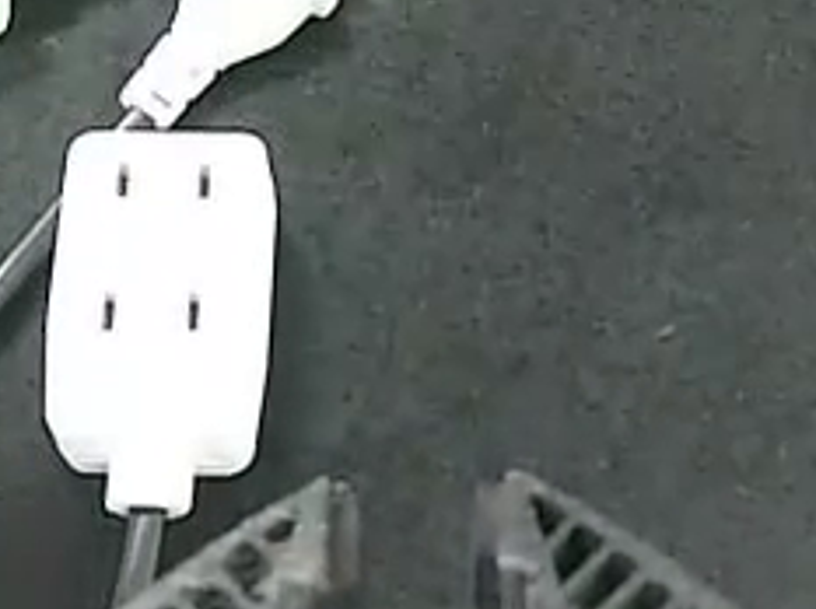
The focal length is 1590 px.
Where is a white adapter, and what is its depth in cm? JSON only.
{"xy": [155, 323], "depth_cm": 22.2}
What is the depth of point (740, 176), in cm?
26.1
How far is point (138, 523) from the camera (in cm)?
22.3
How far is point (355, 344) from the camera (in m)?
0.24
